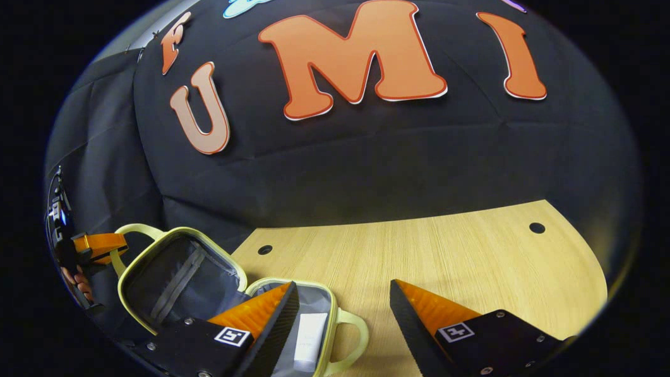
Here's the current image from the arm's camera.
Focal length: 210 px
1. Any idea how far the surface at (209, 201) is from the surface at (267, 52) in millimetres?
575 mm.
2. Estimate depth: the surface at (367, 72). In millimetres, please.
332 mm.
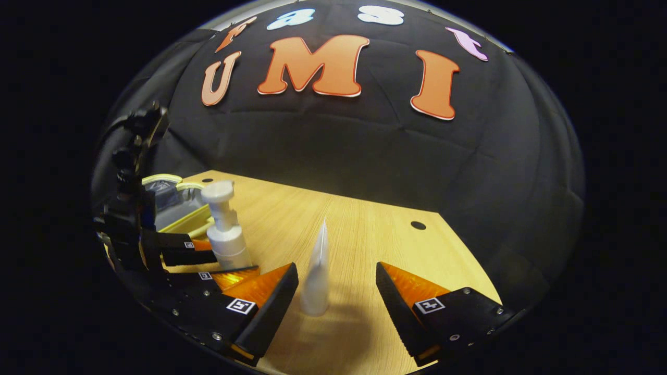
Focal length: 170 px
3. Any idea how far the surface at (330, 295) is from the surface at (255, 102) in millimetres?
661 mm.
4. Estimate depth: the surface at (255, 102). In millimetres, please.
461 mm.
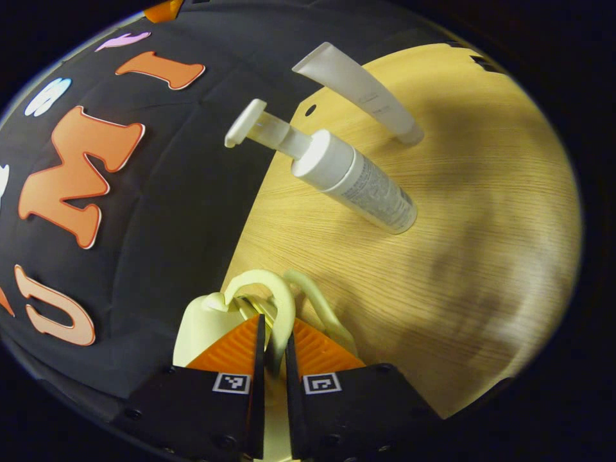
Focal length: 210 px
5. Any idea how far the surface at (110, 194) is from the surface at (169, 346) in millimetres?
563 mm.
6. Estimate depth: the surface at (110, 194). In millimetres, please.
340 mm.
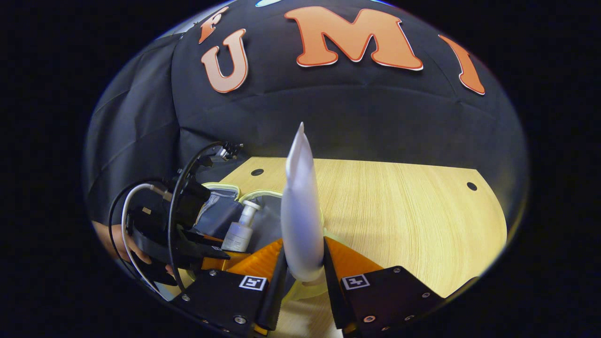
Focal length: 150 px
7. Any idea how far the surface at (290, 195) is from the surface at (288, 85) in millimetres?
427 mm.
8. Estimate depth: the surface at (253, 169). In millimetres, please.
597 mm.
